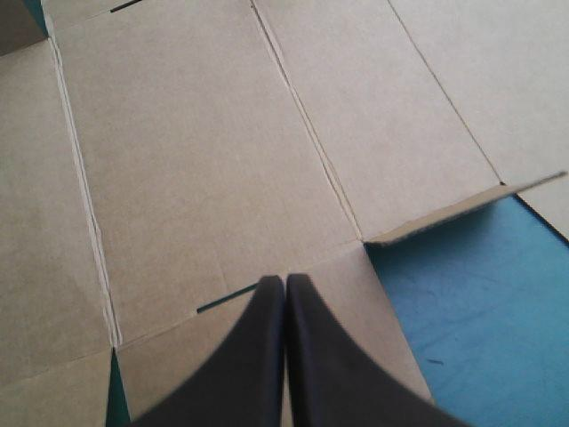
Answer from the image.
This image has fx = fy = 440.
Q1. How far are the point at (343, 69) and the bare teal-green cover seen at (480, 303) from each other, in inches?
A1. Approx. 7.5 inches.

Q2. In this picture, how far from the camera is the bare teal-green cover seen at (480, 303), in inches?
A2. Approx. 10.8 inches.

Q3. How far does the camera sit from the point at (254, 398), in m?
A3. Approx. 0.065 meters.

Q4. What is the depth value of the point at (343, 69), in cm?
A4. Approx. 33.7 centimeters.

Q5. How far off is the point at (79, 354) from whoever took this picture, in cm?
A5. Approx. 30.0 centimeters.

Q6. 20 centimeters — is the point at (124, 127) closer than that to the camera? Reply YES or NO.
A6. NO.

